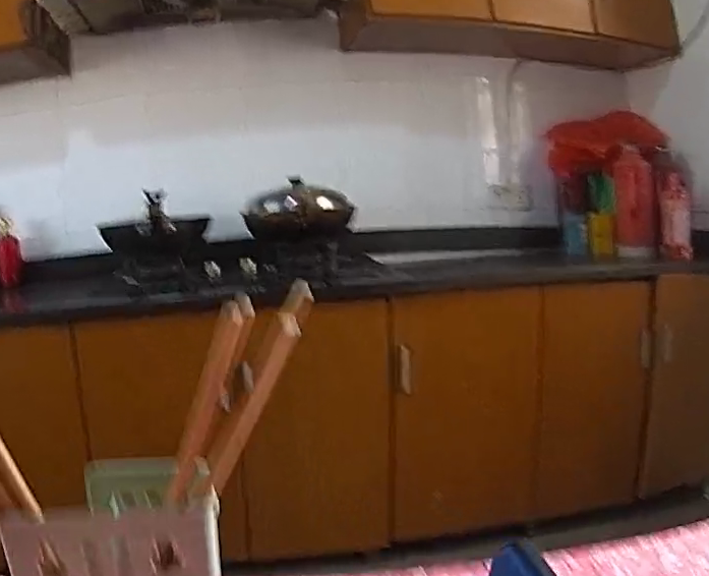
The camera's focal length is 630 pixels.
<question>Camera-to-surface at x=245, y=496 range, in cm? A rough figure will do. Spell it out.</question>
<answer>One hundred fifty centimetres</answer>
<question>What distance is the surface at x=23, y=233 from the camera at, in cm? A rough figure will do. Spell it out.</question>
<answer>One hundred eighty-four centimetres</answer>
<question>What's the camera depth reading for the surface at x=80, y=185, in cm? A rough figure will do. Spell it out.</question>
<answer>One hundred eighty-seven centimetres</answer>
